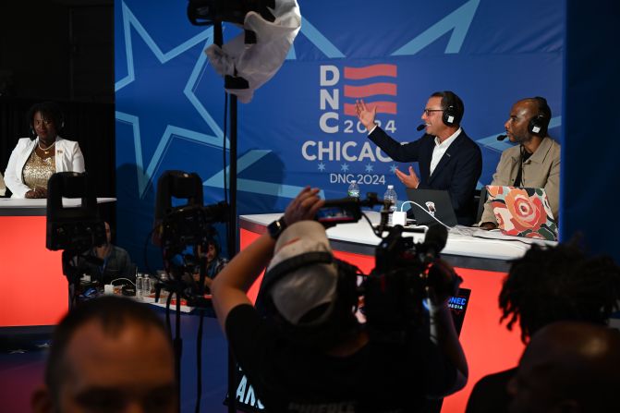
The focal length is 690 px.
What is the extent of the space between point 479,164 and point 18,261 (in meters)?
3.04

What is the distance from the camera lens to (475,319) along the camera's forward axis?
277 centimetres

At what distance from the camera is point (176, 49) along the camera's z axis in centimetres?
637

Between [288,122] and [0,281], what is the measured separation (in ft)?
8.81

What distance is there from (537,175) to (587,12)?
7.84 ft

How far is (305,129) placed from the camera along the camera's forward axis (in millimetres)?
5996

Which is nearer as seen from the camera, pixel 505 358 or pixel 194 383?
pixel 505 358

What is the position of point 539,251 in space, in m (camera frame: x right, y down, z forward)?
(0.43, 0.09, 1.31)

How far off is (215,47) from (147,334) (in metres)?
1.43

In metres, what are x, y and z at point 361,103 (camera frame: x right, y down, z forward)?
(0.42, -0.84, 5.66)

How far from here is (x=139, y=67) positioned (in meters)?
6.57

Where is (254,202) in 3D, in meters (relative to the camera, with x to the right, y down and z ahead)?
(-0.50, -0.03, 6.27)

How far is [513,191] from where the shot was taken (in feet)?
10.4

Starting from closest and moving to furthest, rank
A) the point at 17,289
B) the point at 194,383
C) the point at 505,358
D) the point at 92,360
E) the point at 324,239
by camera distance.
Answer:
the point at 92,360 → the point at 324,239 → the point at 505,358 → the point at 194,383 → the point at 17,289

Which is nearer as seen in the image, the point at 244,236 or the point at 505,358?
the point at 505,358

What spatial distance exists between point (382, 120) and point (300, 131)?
29.4 inches

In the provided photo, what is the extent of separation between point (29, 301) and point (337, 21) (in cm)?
325

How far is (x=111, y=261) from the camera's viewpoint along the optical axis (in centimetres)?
592

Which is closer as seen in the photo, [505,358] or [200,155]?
[505,358]

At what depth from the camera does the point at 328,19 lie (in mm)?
5816

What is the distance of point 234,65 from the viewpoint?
84.6 inches

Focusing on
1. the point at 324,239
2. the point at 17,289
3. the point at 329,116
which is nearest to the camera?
the point at 324,239

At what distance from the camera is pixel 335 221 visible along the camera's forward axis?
4.37ft
